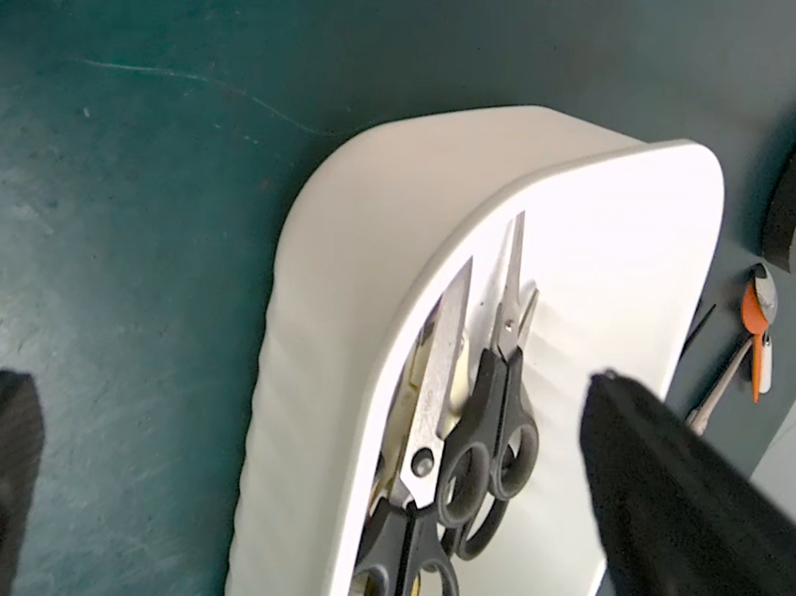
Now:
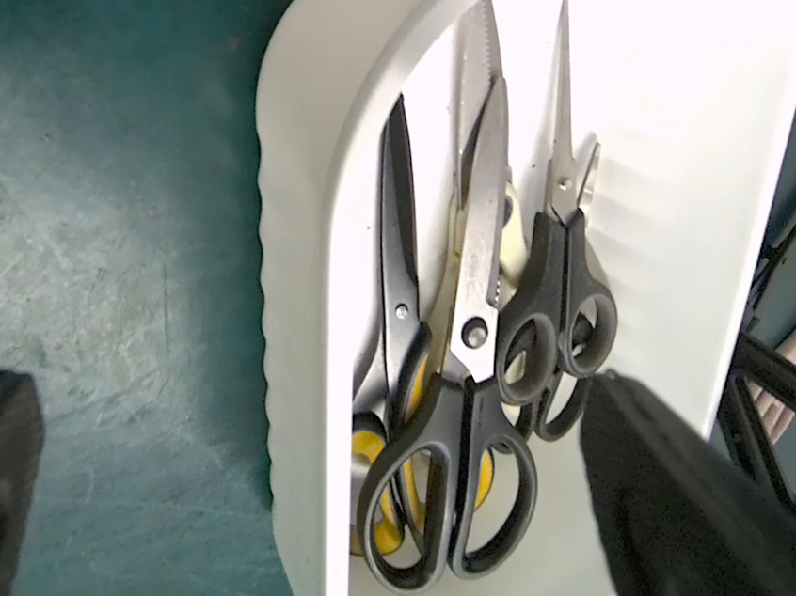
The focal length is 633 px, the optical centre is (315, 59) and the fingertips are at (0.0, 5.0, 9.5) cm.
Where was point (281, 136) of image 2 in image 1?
[296, 278]
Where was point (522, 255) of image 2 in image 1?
[466, 387]
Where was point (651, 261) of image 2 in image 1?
[569, 398]
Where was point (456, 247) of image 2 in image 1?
[414, 380]
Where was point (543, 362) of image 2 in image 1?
[476, 486]
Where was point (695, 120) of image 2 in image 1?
[621, 286]
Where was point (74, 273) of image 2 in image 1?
[85, 384]
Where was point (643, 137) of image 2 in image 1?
[576, 290]
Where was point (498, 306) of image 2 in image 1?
[444, 438]
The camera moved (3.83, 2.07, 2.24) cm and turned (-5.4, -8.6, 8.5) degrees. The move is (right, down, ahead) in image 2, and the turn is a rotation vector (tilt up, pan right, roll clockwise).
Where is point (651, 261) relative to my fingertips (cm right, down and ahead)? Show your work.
Match in image 1: (569, 398)
Lens distortion: small
Corrected for the turn = (569, 398) rotated by (5.4, 8.6, -8.5) degrees = (719, 299)
Shift in x = 719 - 651 = 68 px
Pixels from centre = 719 - 315 = 404 px
Depth = (focal length × move right - pixels from centre × move ahead) / shift = (633 × 3.83 - 404 × 2.24) / 68 = (2424.39 - 904.96) / 68 = 1519.43 / 68 = 22.3 cm
Right of the camera ≈ 11.8 cm
Down from the camera ≈ 6.7 cm
From the fingertips = (right, down, depth) - fingertips = (11.8, 6.7, 22.3) - (0.0, 5.0, 9.5) = (11.8, 1.7, 12.8) cm
Between the fingers? no
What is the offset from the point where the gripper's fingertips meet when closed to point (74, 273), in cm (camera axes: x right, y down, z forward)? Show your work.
Match in image 1: (85, 384)
Lens distortion: small
Corrected for the turn = (85, 384) rotated by (5.4, 8.6, -8.5) degrees = (236, 323)
Shift in x = 236 - 74 = 162 px
Pixels from centre = 236 - 315 = -79 px
Depth = (focal length × move right - pixels from centre × move ahead) / shift = (633 × 3.83 - (-79) × 2.24) / 162 = (2424.39 - (-176.96)) / 162 = 2601.35 / 162 = 16.1 cm
Right of the camera ≈ -6.1 cm
Down from the camera ≈ 5.1 cm
From the fingertips = (right, down, depth) - fingertips = (-6.1, 5.1, 16.1) - (0.0, 5.0, 9.5) = (-6.1, 0.1, 6.6) cm
Between the fingers? no
